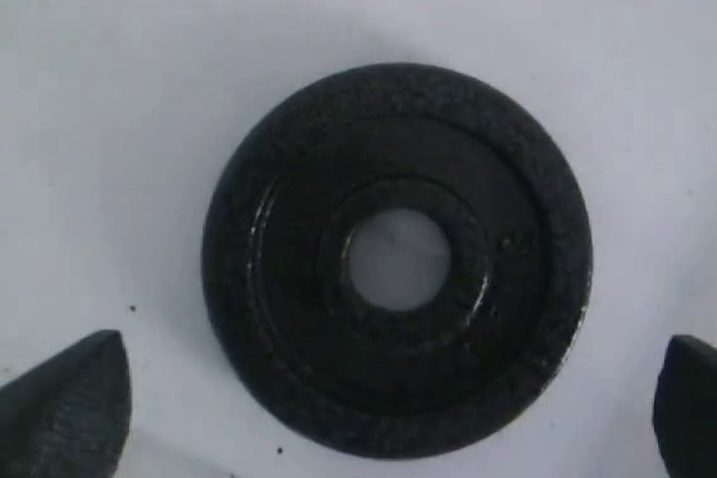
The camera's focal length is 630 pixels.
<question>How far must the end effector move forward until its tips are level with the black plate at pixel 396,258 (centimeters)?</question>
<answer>Roughly 4.5 cm.</answer>
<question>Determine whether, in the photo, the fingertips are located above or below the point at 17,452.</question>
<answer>In the photo, the fingertips are above the point at 17,452.</answer>
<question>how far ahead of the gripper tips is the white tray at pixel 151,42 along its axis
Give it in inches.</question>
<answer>2.4 in or so.</answer>
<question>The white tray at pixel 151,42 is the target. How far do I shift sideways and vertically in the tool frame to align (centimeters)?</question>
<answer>Move 6.1 cm left and 5.5 cm up.</answer>
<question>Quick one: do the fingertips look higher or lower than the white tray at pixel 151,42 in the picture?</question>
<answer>In the picture, the fingertips appear lower than the white tray at pixel 151,42.</answer>
